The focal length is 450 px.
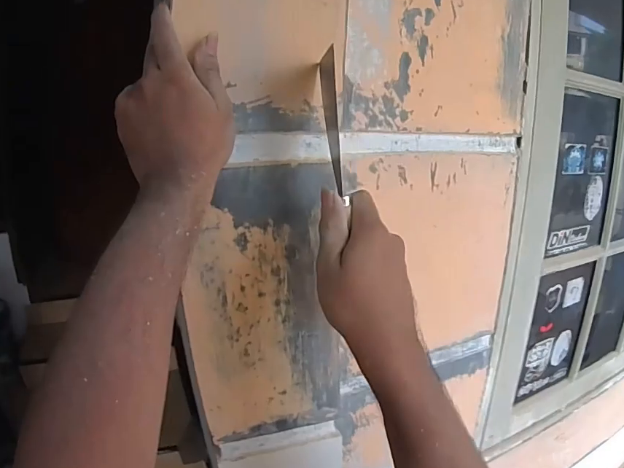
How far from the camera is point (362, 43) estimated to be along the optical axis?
461mm

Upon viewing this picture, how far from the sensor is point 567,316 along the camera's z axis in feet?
2.661

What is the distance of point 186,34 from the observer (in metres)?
0.334

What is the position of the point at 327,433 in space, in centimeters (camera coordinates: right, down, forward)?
(1.1, 25.0, 52.3)

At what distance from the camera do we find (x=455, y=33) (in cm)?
49.7

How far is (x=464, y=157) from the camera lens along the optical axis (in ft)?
1.836

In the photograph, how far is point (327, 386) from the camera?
1.602 ft

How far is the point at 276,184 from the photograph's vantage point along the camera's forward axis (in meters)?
0.403

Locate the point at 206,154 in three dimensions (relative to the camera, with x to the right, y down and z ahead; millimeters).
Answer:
(-81, -58, 327)

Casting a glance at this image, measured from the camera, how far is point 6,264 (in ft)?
6.511

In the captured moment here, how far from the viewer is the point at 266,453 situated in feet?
1.600

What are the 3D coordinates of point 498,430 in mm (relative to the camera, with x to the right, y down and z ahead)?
(374, 417, 812)

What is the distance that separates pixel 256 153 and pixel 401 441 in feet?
0.887
